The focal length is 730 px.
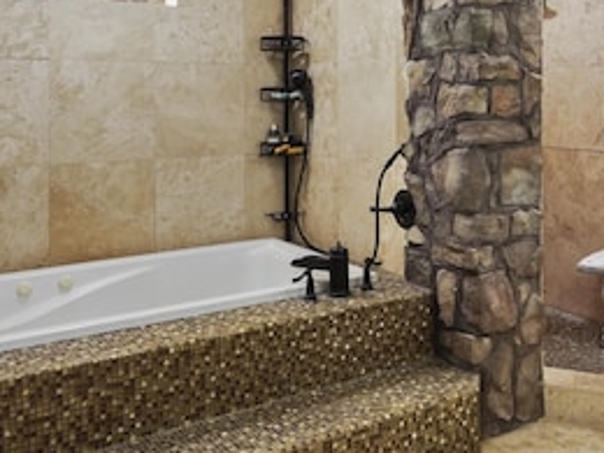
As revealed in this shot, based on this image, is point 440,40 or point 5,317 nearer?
point 440,40

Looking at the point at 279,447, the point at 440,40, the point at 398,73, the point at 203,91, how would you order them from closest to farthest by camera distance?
the point at 279,447
the point at 440,40
the point at 398,73
the point at 203,91

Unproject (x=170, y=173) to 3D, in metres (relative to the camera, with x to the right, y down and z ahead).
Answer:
(-0.70, -0.30, 3.99)

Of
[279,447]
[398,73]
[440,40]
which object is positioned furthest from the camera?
[398,73]

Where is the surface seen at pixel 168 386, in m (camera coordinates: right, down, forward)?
(-0.41, 0.48, 2.39)

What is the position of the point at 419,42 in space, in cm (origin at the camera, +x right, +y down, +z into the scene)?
(48, -75, 287)

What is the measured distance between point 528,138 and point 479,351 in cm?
84

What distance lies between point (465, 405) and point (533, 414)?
1.66ft

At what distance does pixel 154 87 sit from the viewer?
3.87 metres

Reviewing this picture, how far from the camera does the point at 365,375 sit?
279 centimetres

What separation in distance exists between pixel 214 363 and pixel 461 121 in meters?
1.24

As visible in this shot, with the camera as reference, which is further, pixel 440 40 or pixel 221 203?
pixel 221 203

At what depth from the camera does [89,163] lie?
12.3 ft

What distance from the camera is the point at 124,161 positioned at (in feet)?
12.6

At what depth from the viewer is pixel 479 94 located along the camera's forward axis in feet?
8.78

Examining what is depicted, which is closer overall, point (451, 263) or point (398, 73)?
point (451, 263)

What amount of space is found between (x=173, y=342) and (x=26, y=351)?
43 cm

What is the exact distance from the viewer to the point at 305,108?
4.14 metres

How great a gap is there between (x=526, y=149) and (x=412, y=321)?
806mm

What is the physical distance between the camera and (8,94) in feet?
11.6

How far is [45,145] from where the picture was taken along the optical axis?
11.9 feet

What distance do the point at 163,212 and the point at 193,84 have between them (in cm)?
71

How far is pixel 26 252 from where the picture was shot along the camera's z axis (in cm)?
367
